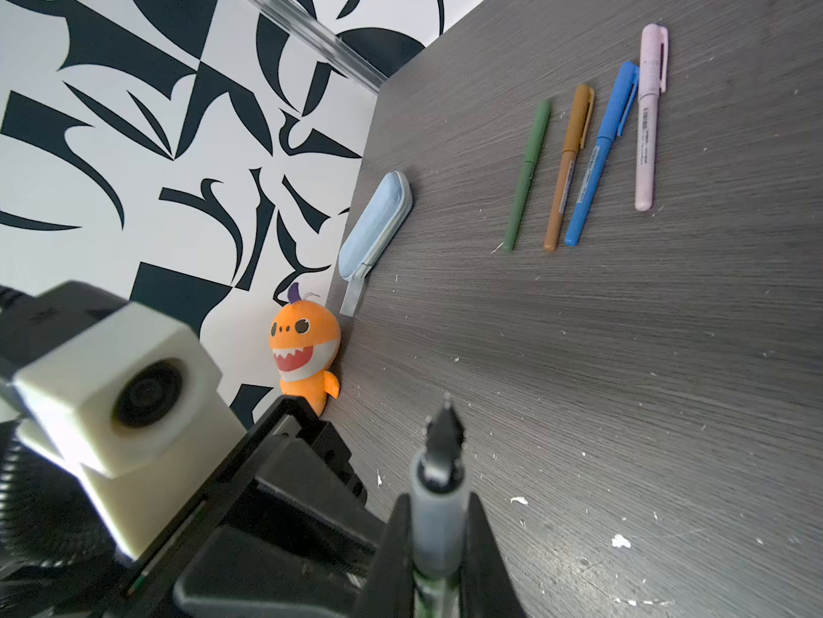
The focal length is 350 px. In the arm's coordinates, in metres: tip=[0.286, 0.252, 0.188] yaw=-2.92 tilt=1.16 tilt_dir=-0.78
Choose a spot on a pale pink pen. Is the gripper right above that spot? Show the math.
Pale pink pen: at (651, 86)
Spot straight below the gripper: (680, 496)
Offset right in the image ≈ 0.049 m, ignoring height (the point only appears left of the landing spot because of the viewpoint)
Offset up in the image ≈ 0.253 m
Image right, in the arm's axes = (cos(yaw), sin(yaw)) = (cos(-2.92), sin(-2.92)) = (-0.976, -0.220)
Image up, in the arm's axes = (-sin(yaw), cos(yaw)) = (0.220, -0.976)
Move = offset right · image right + offset up · image up = 0.049 · (-0.976, -0.220) + 0.253 · (0.220, -0.976) = (0.008, -0.258) m
Target = tip + move = (0.286, 0.252) + (0.008, -0.258) = (0.294, -0.006) m
Distance to move = √(0.008² + (-0.258)²) = 0.258 m
Lined up (within 0.02 m)? 0.258 ≥ 0.02, so no
